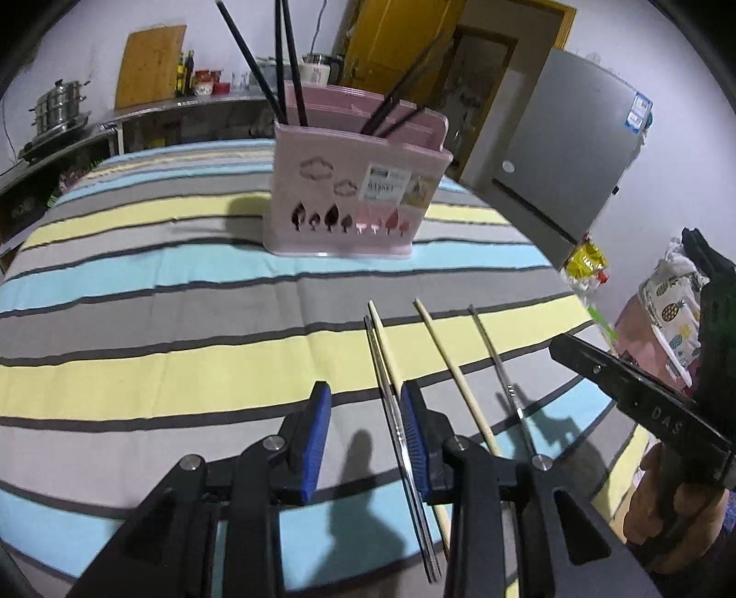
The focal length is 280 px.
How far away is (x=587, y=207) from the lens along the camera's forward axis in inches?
31.79

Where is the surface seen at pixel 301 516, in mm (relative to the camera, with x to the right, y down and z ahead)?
(-31, 98, 111)

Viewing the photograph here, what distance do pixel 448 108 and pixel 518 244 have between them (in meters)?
3.804

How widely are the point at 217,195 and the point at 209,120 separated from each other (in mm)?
1334

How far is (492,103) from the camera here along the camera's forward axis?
210.8 cm

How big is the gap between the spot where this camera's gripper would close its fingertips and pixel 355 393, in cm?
3.7

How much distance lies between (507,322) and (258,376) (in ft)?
0.731

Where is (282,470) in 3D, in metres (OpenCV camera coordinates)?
(-0.023, 0.044, 0.070)

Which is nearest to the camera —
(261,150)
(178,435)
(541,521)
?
(541,521)

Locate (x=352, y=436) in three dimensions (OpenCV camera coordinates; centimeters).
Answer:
(-0.6, 6.6, 14.7)

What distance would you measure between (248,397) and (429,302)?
16.2 centimetres

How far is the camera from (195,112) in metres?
0.954

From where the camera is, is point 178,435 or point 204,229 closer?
point 178,435

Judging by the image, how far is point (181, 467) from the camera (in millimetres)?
61

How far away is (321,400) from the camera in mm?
105

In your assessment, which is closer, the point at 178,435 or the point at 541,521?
the point at 541,521

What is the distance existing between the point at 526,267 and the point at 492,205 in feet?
3.184

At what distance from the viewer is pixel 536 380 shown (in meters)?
0.210

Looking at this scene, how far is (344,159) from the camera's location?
0.183 metres

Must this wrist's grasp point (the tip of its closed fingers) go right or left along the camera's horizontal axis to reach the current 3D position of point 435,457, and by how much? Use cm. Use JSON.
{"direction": "right", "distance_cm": 2.1}

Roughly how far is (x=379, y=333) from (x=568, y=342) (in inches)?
5.20

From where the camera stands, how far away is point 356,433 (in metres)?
0.149

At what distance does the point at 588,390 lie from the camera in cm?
21.6

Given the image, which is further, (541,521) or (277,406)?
(277,406)

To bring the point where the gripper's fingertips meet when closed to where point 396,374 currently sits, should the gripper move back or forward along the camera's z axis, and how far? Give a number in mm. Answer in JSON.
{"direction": "forward", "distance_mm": 50}

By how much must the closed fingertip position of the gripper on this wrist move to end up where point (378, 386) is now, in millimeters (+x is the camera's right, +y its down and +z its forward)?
(9, 9, 42)

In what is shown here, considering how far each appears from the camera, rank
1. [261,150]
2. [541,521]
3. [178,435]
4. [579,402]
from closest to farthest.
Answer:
1. [541,521]
2. [178,435]
3. [579,402]
4. [261,150]
